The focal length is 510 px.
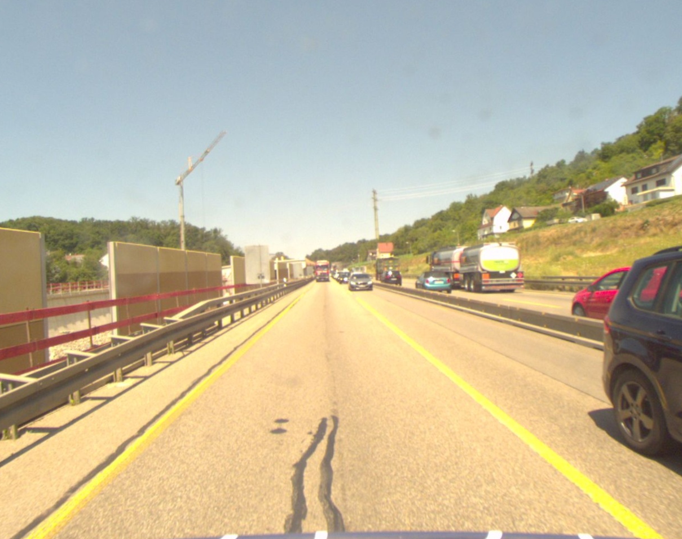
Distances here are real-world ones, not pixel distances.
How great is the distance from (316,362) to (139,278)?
14681 millimetres

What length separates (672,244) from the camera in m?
48.7

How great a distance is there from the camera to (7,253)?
12756 millimetres

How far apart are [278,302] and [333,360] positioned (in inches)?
767

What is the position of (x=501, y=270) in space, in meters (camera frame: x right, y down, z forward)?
(8.89, 0.05, 29.21)

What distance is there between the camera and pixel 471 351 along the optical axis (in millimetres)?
10098

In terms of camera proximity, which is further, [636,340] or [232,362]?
[232,362]

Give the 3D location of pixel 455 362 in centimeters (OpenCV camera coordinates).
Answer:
(198, 163, 908)

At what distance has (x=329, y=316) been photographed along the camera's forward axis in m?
18.6

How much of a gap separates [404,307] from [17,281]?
46.0 ft

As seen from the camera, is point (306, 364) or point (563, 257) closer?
point (306, 364)

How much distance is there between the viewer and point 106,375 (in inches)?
254

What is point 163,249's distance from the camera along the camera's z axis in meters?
25.1

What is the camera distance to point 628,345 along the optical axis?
418 centimetres

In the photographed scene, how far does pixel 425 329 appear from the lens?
13652 mm

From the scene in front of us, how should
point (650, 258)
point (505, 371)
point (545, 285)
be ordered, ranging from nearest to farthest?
point (505, 371) < point (545, 285) < point (650, 258)

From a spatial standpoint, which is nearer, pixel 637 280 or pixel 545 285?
pixel 637 280

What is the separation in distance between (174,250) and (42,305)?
1283cm

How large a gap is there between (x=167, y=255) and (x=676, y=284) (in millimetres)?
24587

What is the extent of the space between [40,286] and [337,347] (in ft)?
29.6

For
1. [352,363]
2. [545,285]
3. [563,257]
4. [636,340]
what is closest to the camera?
[636,340]

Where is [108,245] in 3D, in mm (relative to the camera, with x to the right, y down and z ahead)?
(-8932, -927, 19276)

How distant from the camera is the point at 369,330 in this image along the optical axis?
46.2ft
